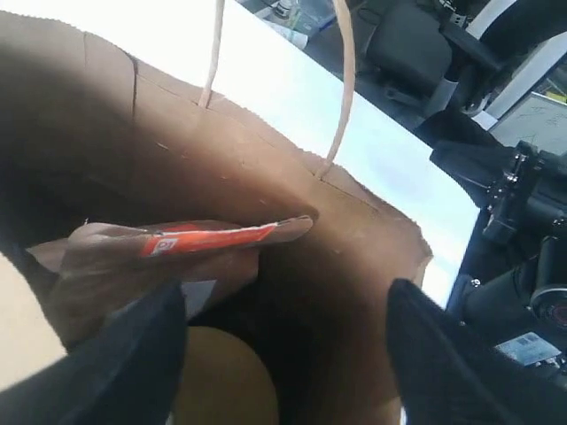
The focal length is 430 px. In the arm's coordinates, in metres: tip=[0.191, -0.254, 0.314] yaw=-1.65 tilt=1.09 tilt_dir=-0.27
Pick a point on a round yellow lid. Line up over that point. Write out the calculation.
Round yellow lid: pixel (221, 381)
Going straight down, the gripper lands at: (196, 419)
Error right in the image ≈ 0.011 m
Error up in the image ≈ 0.019 m
Image right, in the arm's axes = (cos(yaw), sin(yaw)) = (cos(-1.65), sin(-1.65)) = (-0.079, -0.997)
Image up, in the arm's axes = (-sin(yaw), cos(yaw)) = (0.997, -0.079)
Move = error right × image right + error up × image up = 0.011 × (-0.079, -0.997) + 0.019 × (0.997, -0.079) = (0.018, -0.012) m
New position = tip + move = (0.191, -0.254) + (0.018, -0.012) = (0.209, -0.266) m
Length of the move = √(0.018² + (-0.012)²) = 0.022 m
Already lined up (within 0.02 m)? 0.022 ≥ 0.02, so no
